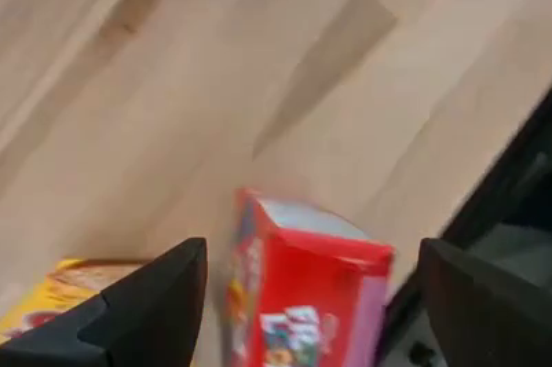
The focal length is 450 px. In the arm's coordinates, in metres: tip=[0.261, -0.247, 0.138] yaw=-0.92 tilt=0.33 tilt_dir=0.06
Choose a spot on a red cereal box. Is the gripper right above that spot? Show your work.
Red cereal box: at (303, 309)
Spot straight below the gripper: (294, 237)
Offset right in the image ≈ 0.003 m
Offset up in the image ≈ -0.022 m
Image right, in the arm's axes = (cos(yaw), sin(yaw)) = (cos(-0.92), sin(-0.92)) = (0.606, -0.796)
Image up, in the arm's axes = (-sin(yaw), cos(yaw)) = (0.796, 0.606)
Move = offset right · image right + offset up · image up = 0.003 · (0.606, -0.796) + (-0.022) · (0.796, 0.606) = (-0.016, -0.016) m
Goal = tip + move = (0.261, -0.247) + (-0.016, -0.016) = (0.245, -0.263) m
Distance to move = √((-0.016)² + (-0.016)²) = 0.023 m
Lined up (within 0.02 m)? 0.023 ≥ 0.02, so no
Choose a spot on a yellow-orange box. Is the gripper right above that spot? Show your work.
Yellow-orange box: at (61, 296)
Spot straight below the gripper: (294, 237)
Offset right in the image ≈ -0.086 m
Offset up in the image ≈ -0.035 m
Image right, in the arm's axes = (cos(yaw), sin(yaw)) = (cos(-0.92), sin(-0.92)) = (0.606, -0.796)
Image up, in the arm's axes = (-sin(yaw), cos(yaw)) = (0.796, 0.606)
Move = offset right · image right + offset up · image up = -0.086 · (0.606, -0.796) + (-0.035) · (0.796, 0.606) = (-0.080, 0.047) m
Goal = tip + move = (0.261, -0.247) + (-0.080, 0.047) = (0.181, -0.200) m
Distance to move = √((-0.080)² + 0.047²) = 0.093 m
Lined up (within 0.02 m)? 0.093 ≥ 0.02, so no
